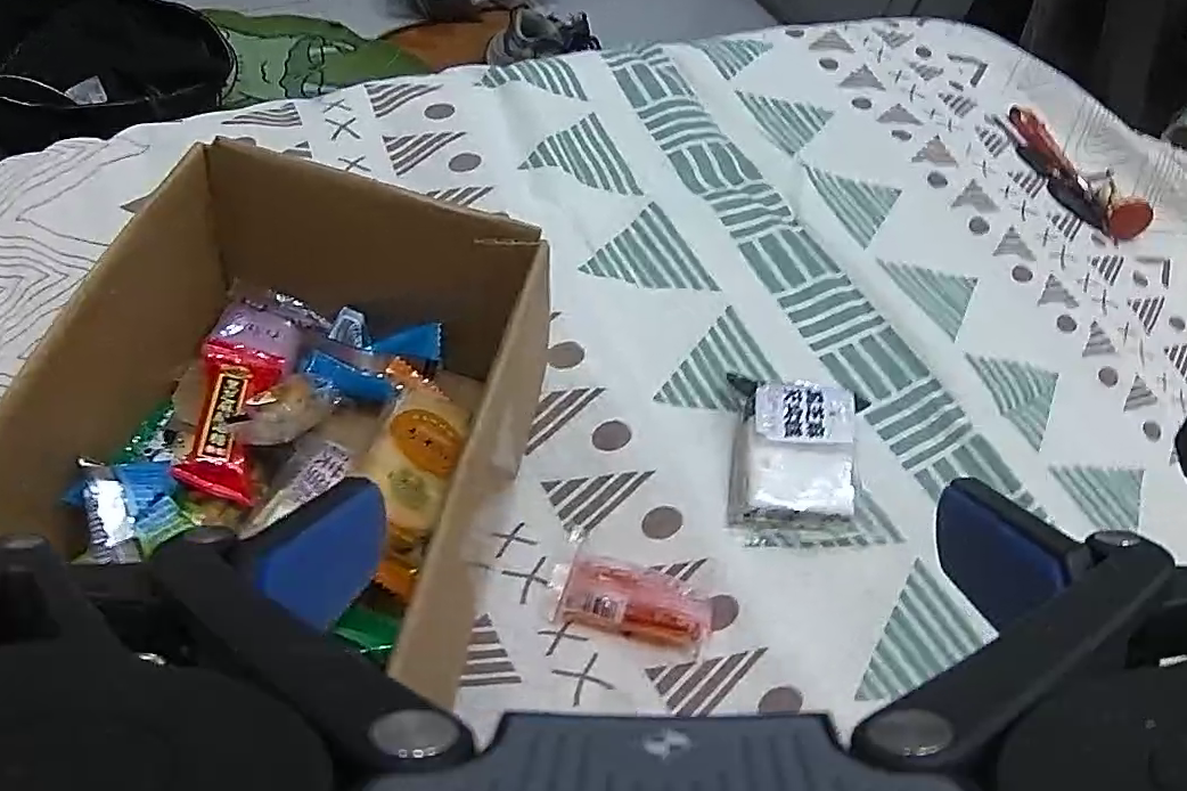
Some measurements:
Would getting the white packet near (791, 457) to the patterned bed cover near (786, 160) involve moving it closer to the camera or farther from the camera? Answer in JSON.
=> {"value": "farther"}
Quick check: is the white packet near (791, 457) too wide for fingers that open to 100mm? Answer in JSON.
=> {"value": false}
what sideways direction should the white packet near (791, 457) move in to be centred in the image horizontally? Answer in JSON.
=> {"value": "left"}
Seen from the camera, does the patterned bed cover near (786, 160) have to move closer or farther to get over to the orange packet near (633, 593)? Answer in JSON.
=> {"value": "closer"}
To put the white packet near (791, 457) at the patterned bed cover near (786, 160), which way in the frame must it move? Answer with up or down. Answer in JSON.
=> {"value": "up"}
